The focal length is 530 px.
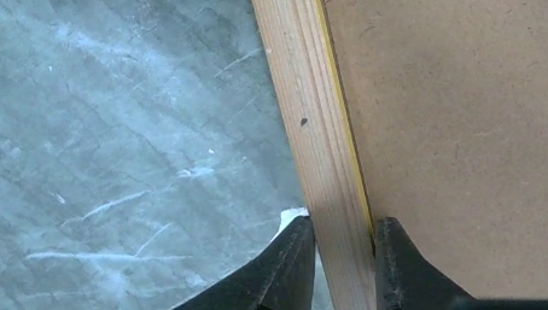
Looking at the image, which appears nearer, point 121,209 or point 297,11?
point 297,11

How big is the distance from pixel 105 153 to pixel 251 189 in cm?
4.6

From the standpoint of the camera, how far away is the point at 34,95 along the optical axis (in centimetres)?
17.0

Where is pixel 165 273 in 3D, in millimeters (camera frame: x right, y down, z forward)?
(-35, 39, 181)

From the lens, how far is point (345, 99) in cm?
14.7

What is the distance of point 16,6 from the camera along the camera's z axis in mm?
162

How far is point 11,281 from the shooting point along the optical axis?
194 mm

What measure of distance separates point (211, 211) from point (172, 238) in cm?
1.7

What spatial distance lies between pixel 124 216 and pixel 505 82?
0.12m

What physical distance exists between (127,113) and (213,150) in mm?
27

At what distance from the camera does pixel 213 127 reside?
6.37 inches

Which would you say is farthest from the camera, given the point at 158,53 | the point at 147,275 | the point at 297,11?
the point at 147,275

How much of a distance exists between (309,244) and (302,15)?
0.06 meters

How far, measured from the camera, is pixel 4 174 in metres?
0.18

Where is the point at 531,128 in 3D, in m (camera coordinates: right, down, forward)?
(0.072, -0.008, 0.138)

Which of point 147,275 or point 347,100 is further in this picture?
point 147,275

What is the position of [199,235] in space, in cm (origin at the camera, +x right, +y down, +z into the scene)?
(-2.3, 2.6, 17.4)

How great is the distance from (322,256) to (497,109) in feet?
0.22

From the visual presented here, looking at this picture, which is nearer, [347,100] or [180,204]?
[347,100]

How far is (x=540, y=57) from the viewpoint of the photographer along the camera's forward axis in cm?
13.1

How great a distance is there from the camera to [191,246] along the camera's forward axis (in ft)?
0.58

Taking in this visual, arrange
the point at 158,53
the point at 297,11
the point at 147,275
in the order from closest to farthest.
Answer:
1. the point at 297,11
2. the point at 158,53
3. the point at 147,275

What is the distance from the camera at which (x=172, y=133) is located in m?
0.17
